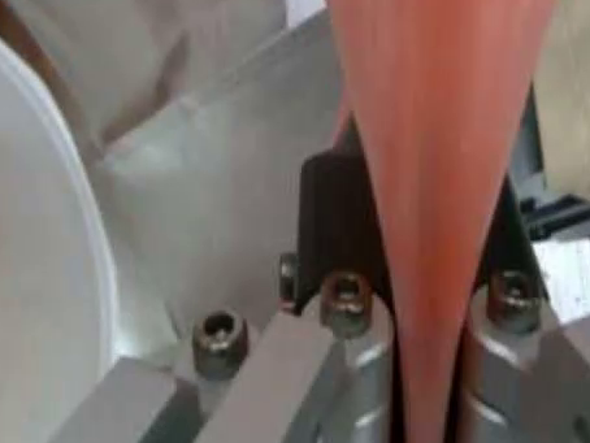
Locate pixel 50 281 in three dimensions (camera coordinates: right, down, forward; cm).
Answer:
(-12.3, 2.2, 32.8)

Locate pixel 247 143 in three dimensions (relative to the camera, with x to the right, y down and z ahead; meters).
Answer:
(-0.023, -0.030, 0.311)

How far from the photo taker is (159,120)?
334 millimetres

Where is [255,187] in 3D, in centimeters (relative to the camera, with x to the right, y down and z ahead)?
(-1.9, -1.4, 32.3)

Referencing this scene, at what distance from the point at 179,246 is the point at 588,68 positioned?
0.658 metres

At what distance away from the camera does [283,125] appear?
29.3cm

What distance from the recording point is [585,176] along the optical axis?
87.0 centimetres

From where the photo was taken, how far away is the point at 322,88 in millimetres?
272

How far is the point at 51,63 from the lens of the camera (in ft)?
1.126

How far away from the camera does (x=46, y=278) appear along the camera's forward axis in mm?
328

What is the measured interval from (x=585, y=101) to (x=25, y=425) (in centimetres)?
75.2

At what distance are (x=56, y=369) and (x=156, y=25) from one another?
13.7 cm

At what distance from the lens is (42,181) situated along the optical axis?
1.043 ft

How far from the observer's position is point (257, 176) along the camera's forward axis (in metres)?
0.318

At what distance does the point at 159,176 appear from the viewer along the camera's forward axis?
35.8 cm

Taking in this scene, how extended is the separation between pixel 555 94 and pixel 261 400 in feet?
2.800
